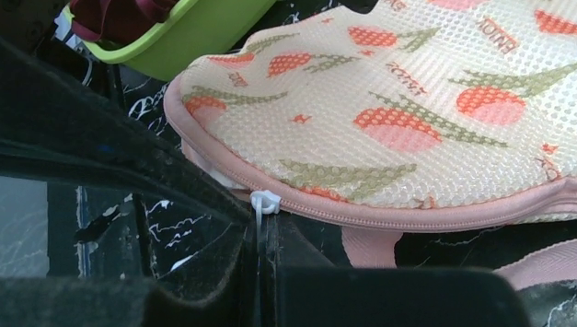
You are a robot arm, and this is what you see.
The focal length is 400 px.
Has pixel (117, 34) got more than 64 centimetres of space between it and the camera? no
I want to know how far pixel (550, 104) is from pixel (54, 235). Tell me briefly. The distance is about 43.3 centimetres.
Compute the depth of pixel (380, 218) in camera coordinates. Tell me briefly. Roughly 12.2 centimetres from the viewpoint.
